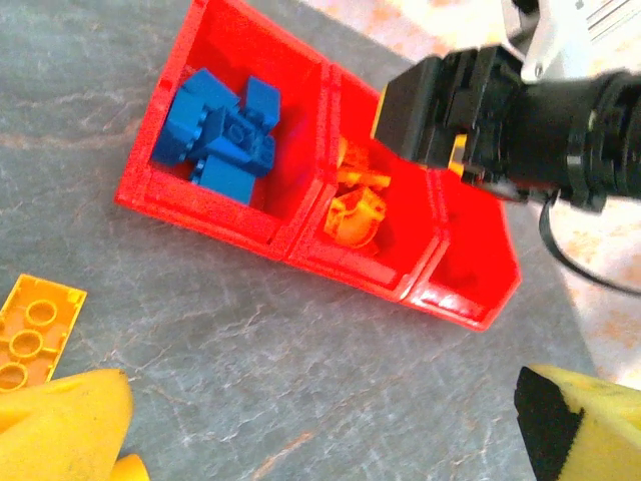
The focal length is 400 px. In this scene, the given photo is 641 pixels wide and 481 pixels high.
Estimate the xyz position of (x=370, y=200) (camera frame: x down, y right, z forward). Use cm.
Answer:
(-3.7, 5.0, 36.2)

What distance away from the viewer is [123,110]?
0.30 meters

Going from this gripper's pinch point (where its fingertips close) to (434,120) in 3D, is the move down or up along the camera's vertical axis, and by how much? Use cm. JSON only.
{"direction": "up", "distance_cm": 10.2}

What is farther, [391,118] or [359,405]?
[359,405]

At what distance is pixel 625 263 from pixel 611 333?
0.11 metres

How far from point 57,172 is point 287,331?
19.1 cm

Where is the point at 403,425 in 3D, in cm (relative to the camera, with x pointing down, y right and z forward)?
(15.6, 7.4, 33.2)

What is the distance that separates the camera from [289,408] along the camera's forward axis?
0.28 meters

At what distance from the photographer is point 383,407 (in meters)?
0.33

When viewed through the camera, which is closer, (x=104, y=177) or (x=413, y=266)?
(x=104, y=177)

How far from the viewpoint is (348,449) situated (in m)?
0.29

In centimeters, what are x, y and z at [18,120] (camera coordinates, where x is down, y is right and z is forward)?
(-7.7, -19.1, 25.0)

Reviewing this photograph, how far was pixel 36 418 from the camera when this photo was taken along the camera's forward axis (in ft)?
0.23

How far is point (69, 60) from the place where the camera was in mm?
288

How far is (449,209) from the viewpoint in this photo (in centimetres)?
48.5

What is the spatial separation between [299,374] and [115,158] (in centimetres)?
20.6

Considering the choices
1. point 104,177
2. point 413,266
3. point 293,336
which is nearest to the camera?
point 104,177

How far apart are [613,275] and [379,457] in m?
0.55

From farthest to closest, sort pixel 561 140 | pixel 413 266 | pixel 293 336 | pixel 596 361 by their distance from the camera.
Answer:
pixel 596 361 → pixel 413 266 → pixel 293 336 → pixel 561 140

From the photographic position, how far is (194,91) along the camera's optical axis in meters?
0.30

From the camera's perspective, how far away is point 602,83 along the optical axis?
17.7 centimetres

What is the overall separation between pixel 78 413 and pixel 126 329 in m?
0.17

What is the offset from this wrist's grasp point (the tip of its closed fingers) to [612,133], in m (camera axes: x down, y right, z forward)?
(-0.082, 0.129, 0.078)

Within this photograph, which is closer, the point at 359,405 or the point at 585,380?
the point at 585,380

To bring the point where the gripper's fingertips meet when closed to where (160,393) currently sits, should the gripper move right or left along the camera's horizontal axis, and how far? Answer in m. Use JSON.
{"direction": "left", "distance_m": 0.094}

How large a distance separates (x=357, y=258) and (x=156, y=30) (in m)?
0.27

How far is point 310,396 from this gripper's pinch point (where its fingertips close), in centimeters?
21.5
